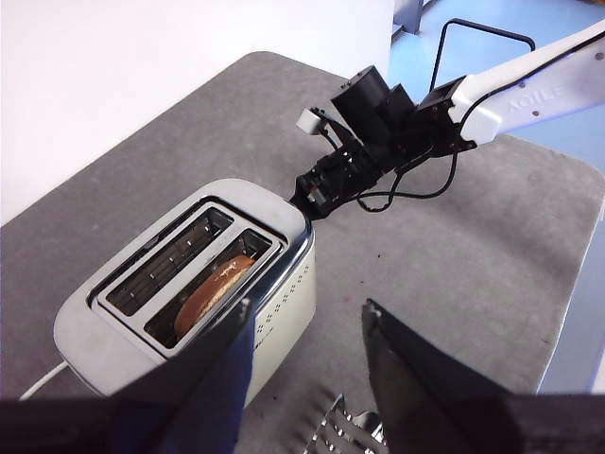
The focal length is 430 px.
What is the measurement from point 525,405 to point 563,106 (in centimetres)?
43.6

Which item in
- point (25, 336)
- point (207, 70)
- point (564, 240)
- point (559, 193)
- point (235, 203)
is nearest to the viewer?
point (235, 203)

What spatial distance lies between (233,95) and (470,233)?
56.6 cm

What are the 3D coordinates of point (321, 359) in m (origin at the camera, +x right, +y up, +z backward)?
(0.015, -0.168, -0.545)

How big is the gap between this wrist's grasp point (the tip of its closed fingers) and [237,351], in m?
0.03

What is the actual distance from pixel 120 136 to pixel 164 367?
32.64 inches

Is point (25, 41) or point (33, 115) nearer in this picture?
point (25, 41)

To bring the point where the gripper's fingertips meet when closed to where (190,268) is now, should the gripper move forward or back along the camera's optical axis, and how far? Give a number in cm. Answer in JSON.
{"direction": "forward", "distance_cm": 29.0}

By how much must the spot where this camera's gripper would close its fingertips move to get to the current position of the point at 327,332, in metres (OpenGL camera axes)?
(0.024, -0.112, -0.436)

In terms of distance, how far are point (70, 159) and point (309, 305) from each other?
52.2 cm

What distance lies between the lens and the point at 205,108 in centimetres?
89.1

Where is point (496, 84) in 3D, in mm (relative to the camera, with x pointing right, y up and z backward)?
(186, 142, -429)

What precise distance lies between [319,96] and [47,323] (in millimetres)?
641

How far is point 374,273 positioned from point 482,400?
57.1cm

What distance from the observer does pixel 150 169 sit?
2.540ft

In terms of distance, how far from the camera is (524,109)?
0.43m

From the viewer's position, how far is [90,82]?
2.366 feet

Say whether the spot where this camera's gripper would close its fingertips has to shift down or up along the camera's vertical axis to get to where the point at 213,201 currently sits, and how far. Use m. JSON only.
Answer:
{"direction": "up", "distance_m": 0.056}

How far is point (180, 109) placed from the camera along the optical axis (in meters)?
0.89

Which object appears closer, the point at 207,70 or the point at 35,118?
the point at 35,118

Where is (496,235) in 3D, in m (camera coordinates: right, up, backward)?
(0.288, -0.012, -0.663)

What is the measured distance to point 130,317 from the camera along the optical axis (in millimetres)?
386

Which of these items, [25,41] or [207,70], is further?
[207,70]

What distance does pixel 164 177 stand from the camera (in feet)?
2.50

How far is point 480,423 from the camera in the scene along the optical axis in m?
0.06

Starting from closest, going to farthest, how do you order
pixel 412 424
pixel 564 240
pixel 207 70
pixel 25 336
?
pixel 412 424 → pixel 25 336 → pixel 564 240 → pixel 207 70

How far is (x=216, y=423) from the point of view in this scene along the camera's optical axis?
9.3 cm
